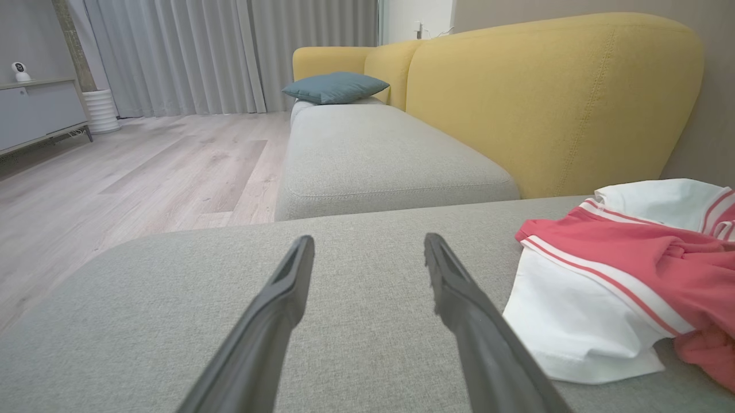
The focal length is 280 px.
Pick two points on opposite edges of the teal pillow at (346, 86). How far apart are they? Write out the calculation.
Physical size ~ 66.0 cm
Endpoints: (282, 90), (388, 85)
Size in pixels = sqrt((388 - 282)**2 + (90 - 85)**2) = 106 px
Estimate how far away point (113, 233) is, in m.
1.041
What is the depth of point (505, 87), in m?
0.735
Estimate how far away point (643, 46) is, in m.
0.480
